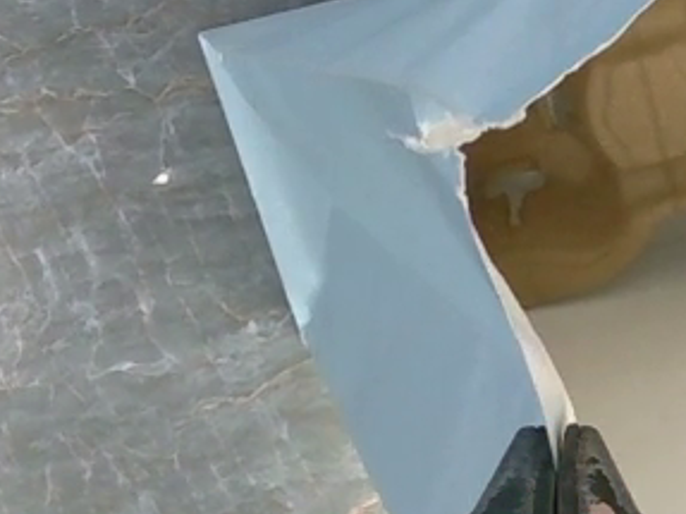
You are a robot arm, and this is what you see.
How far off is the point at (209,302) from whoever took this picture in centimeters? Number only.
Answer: 37.5
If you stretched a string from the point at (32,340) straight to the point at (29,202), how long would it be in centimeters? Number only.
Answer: 4.5
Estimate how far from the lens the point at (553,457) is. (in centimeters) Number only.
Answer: 12.7
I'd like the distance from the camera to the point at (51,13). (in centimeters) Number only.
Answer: 35.3
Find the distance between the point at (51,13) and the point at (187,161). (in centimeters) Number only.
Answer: 6.0
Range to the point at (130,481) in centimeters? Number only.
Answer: 37.7
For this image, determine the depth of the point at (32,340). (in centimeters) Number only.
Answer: 36.6
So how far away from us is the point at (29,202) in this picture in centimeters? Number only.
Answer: 36.0
